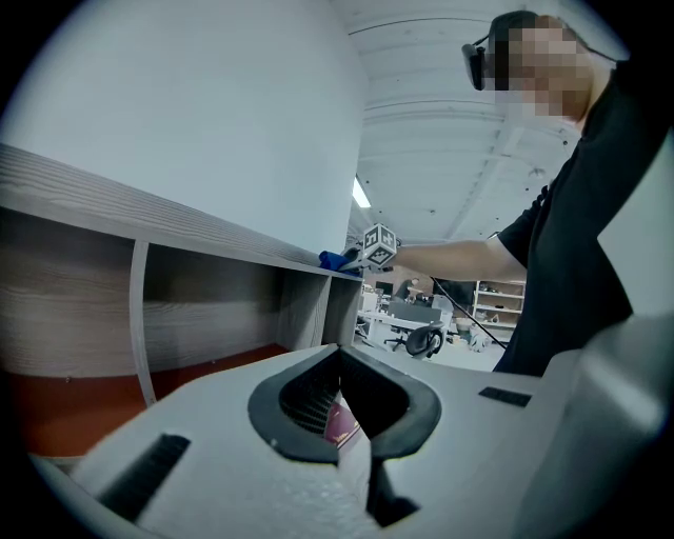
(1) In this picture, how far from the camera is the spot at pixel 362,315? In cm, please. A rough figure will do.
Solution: About 264 cm
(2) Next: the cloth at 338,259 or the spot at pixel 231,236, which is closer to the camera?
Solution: The spot at pixel 231,236
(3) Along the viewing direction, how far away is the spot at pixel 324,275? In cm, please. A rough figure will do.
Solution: About 36 cm
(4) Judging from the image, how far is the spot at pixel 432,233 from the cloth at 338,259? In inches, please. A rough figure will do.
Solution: About 176 in
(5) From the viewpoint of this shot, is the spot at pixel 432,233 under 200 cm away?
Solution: Nope
